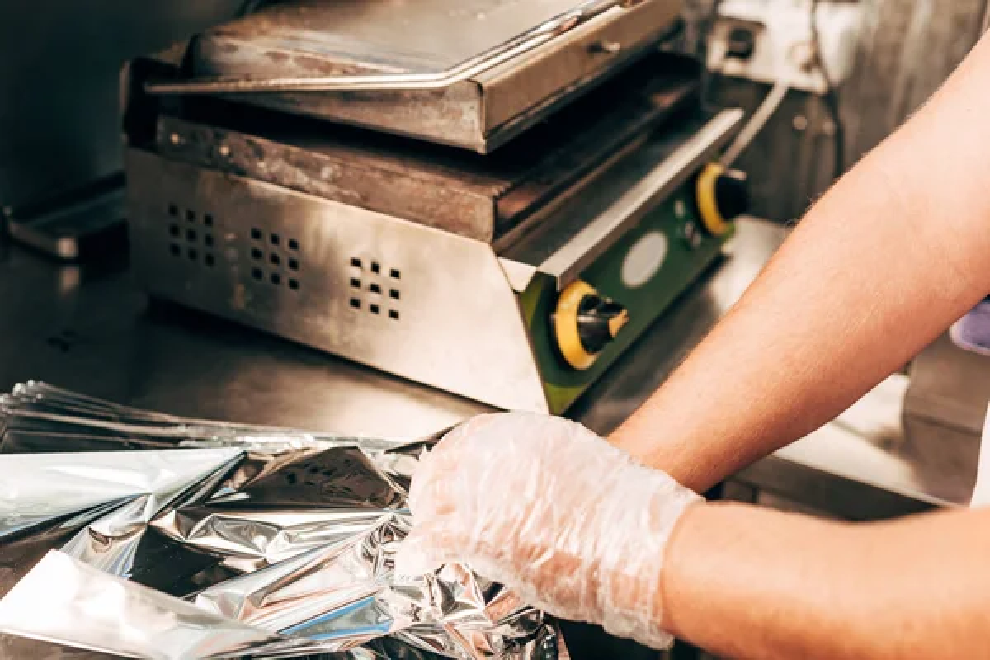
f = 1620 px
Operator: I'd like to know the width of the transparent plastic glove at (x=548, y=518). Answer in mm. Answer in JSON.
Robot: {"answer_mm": 106}
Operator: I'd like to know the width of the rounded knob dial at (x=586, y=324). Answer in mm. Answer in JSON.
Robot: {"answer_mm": 63}
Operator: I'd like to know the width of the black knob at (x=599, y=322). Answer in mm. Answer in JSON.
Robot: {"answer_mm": 43}
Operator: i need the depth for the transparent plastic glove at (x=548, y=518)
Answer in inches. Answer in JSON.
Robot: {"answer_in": 38.2}
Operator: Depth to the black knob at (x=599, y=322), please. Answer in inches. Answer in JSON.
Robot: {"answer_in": 48.5}
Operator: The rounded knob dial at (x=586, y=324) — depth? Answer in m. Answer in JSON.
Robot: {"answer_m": 1.235}
